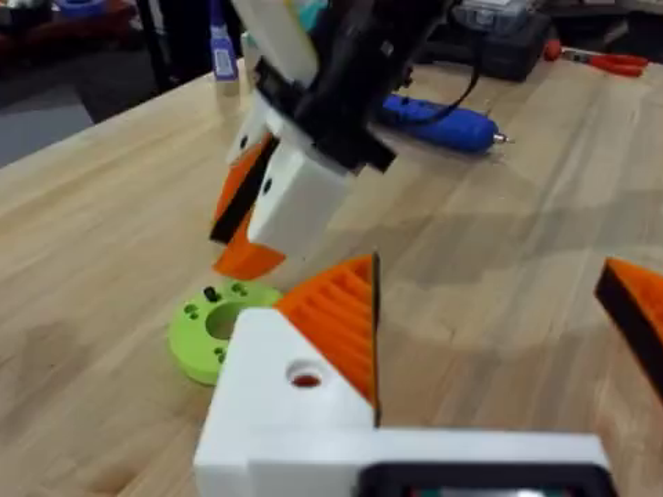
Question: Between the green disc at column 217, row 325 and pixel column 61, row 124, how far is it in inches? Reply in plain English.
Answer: It's about 52.8 inches.

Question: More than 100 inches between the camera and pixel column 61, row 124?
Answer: No

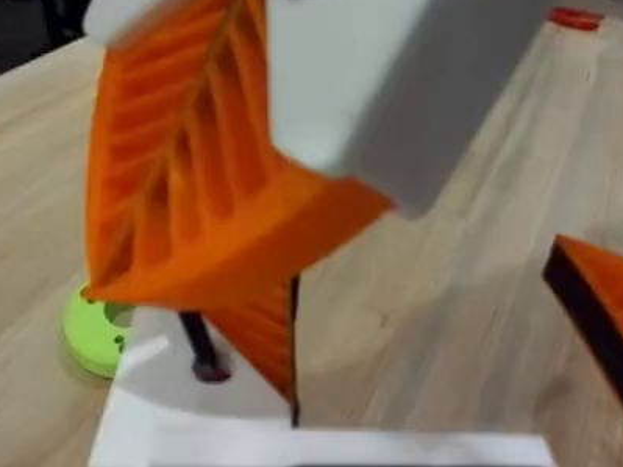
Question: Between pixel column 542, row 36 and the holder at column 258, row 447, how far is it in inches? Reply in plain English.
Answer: It's about 32.2 inches.

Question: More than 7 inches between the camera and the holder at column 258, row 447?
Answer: No

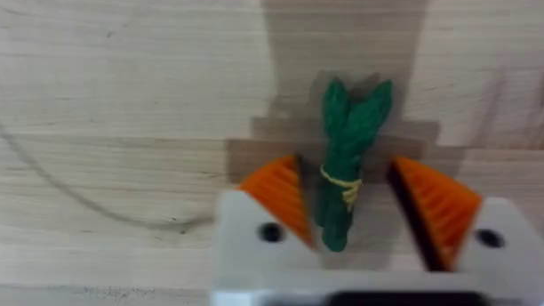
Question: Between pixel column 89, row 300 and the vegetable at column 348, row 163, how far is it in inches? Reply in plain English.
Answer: It's about 9.7 inches.

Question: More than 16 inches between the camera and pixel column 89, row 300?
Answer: No

